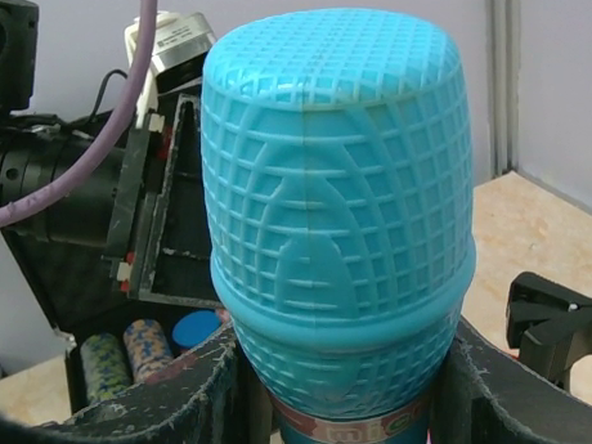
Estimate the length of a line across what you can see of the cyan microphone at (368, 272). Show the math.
Actual size ~ 4.1 cm
Edges: (212, 278), (474, 268)
Size in pixels = sqrt((474 - 212)**2 + (278 - 268)**2) = 262 px
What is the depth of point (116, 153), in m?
0.284
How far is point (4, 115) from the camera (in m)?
0.276
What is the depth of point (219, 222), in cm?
7.9
